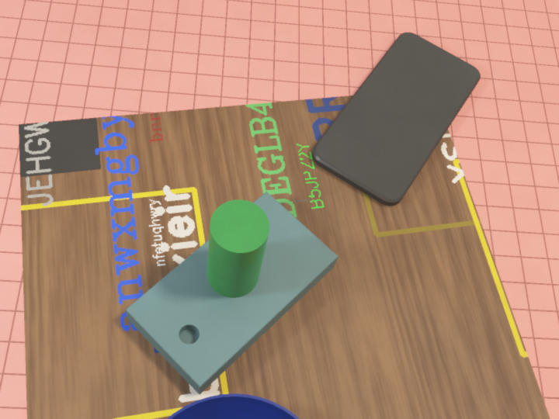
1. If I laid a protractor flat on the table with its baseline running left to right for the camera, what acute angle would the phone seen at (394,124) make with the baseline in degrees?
57°
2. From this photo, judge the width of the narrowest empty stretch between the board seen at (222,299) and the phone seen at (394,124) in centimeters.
5 cm
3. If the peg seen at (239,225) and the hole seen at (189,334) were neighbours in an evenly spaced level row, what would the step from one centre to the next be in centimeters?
5 cm
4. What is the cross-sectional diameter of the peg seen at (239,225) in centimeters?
3 cm
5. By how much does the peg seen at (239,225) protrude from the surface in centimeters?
7 cm
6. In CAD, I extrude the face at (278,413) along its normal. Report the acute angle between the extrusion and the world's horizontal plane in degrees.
22°
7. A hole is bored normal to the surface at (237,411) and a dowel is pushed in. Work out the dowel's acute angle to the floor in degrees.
28°
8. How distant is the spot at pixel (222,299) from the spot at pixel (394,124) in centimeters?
19 cm
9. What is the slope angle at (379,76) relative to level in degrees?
0°
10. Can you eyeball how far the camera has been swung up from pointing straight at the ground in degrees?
29°
